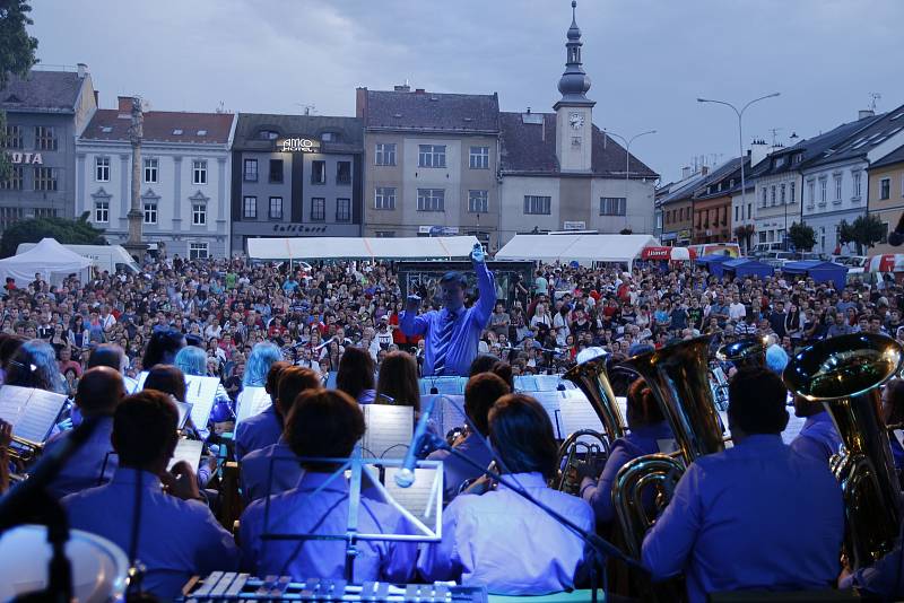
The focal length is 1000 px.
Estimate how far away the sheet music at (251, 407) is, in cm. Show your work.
Edges: (245, 386), (245, 420)
Real size across the view ≈ 24.1 cm
Size in the image = 420 - 386 = 34 px
Distance = focal length · real size / size in the image = 1000 · 24.1 / 34 = 708.8 cm
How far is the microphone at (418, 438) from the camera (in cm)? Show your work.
Edges: (431, 400), (407, 488)
Real size across the view ≈ 25.7 cm
Size in the image = √((431 - 407)² + (488 - 400)²) = 91 px
Distance = focal length · real size / size in the image = 1000 · 25.7 / 91 = 282.4 cm
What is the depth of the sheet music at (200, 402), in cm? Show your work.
Edges: (202, 376), (202, 430)
Real size across the view ≈ 39.2 cm
Size in the image = 430 - 376 = 54 px
Distance = focal length · real size / size in the image = 1000 · 39.2 / 54 = 725.9 cm
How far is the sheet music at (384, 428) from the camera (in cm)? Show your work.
Edges: (387, 404), (387, 459)
Real size across the view ≈ 30.5 cm
Size in the image = 459 - 404 = 55 px
Distance = focal length · real size / size in the image = 1000 · 30.5 / 55 = 554.5 cm
